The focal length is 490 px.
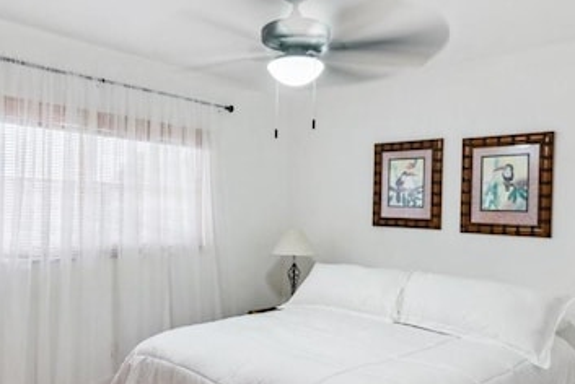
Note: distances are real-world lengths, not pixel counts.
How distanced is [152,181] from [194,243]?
0.58 metres

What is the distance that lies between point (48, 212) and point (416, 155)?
8.09ft

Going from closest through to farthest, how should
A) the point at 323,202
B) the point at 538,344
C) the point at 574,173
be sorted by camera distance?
the point at 538,344
the point at 574,173
the point at 323,202

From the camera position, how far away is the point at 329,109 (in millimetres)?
4115

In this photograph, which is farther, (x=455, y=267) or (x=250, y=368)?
(x=455, y=267)

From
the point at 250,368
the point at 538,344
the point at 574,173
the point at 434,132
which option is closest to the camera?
the point at 250,368

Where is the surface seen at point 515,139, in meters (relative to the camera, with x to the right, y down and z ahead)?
(1.39, -0.32, 3.14)

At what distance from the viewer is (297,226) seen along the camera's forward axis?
4353mm

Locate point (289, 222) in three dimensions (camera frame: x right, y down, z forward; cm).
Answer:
(0, 28, 439)

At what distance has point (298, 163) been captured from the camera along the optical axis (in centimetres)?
434

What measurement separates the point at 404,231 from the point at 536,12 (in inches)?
63.6

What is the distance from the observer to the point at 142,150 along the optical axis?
129 inches

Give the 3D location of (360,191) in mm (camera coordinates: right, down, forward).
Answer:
(560, 1, 3890)

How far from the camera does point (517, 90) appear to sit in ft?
10.4

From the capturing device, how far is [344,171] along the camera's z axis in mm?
4001

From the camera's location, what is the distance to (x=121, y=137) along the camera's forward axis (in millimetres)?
3159

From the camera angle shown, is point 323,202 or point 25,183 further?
point 323,202

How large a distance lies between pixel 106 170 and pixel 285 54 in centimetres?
157

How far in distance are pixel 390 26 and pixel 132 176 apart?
6.04ft

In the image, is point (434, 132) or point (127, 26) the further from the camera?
point (434, 132)

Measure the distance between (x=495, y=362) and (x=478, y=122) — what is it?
5.47 ft

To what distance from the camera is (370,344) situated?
2371mm

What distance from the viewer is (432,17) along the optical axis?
79.4 inches
